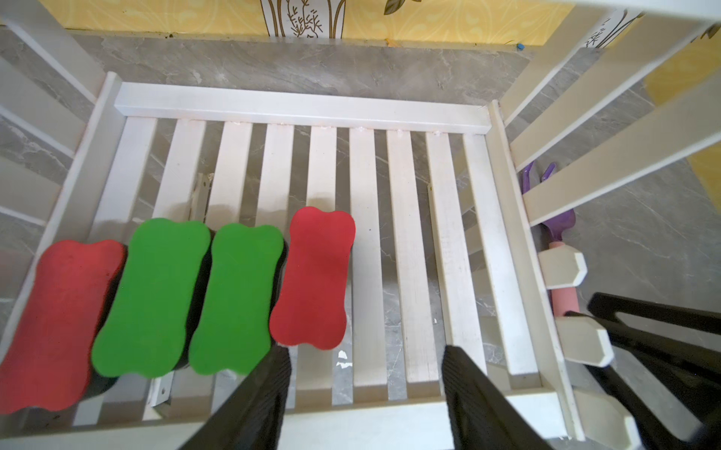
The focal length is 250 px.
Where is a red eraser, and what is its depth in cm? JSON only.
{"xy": [309, 311], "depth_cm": 12.7}
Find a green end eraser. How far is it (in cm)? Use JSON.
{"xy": [231, 338], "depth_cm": 12.1}
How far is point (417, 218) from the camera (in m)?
0.18
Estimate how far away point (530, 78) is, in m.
0.17
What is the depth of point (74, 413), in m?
0.12
